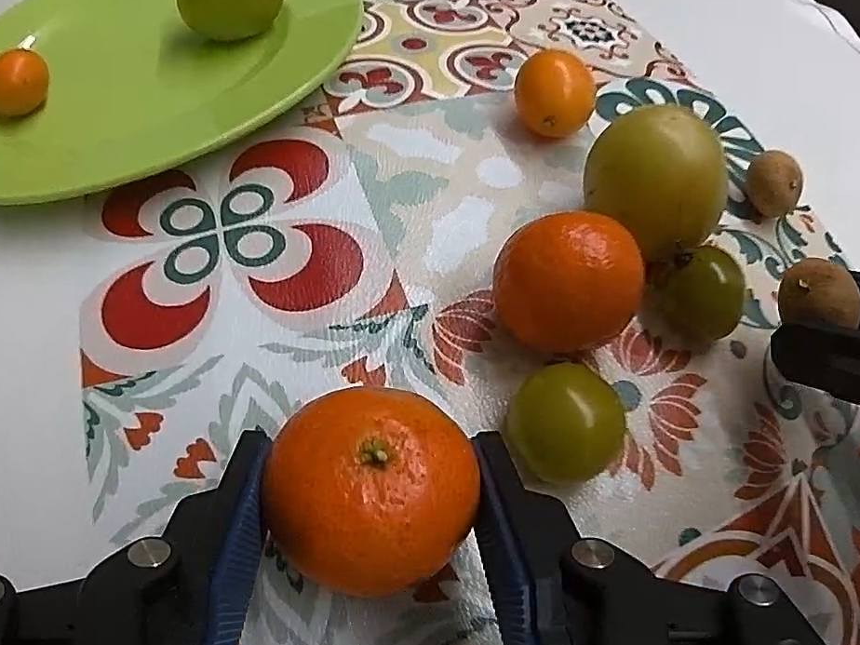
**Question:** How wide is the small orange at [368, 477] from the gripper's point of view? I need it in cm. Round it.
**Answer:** 4 cm

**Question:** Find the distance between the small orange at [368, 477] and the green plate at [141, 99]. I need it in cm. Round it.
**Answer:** 19 cm

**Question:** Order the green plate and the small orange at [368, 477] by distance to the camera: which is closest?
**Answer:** the small orange

